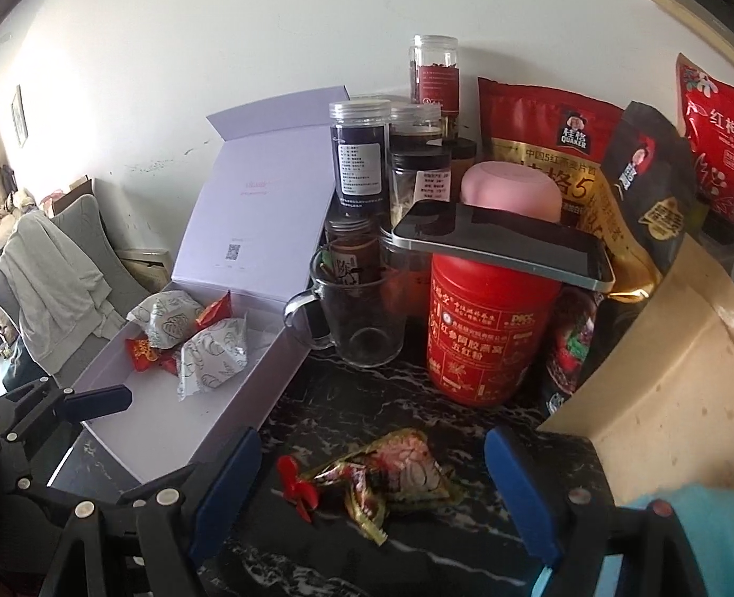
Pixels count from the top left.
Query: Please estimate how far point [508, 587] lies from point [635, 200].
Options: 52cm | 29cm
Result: 29cm
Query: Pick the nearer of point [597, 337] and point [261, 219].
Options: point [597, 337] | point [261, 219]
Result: point [597, 337]
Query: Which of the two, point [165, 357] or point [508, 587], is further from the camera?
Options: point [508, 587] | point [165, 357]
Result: point [165, 357]
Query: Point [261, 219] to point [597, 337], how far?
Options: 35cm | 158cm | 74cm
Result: 35cm
